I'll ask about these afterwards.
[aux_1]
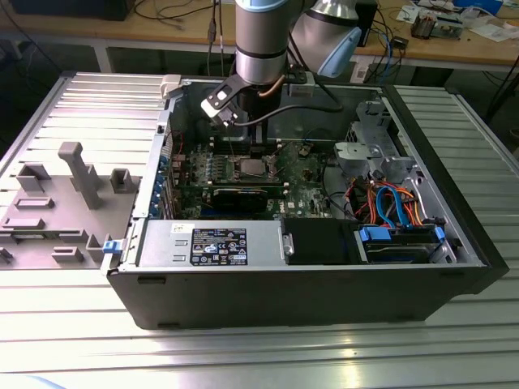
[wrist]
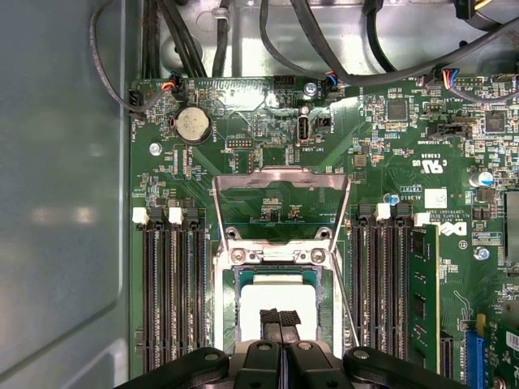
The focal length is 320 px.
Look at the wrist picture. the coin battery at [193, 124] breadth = 0.8 inches
